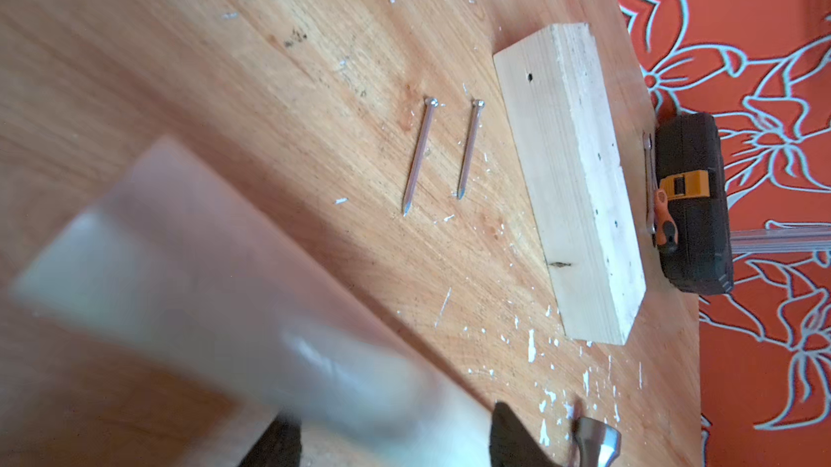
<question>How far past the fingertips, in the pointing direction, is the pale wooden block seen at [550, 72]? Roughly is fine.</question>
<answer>Roughly 0.16 m.</answer>
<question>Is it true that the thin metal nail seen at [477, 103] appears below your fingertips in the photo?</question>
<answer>No.</answer>
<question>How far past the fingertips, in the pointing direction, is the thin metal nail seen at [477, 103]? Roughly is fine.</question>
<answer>Roughly 0.15 m.</answer>
